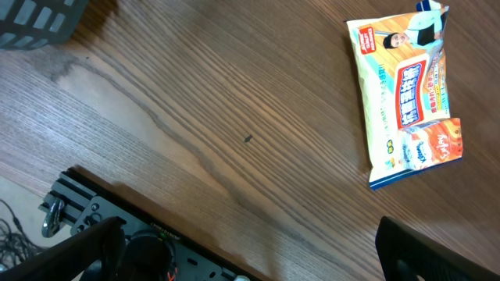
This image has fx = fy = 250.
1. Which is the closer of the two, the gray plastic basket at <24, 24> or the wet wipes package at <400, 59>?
The gray plastic basket.
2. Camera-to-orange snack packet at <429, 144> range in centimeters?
31.4 cm.
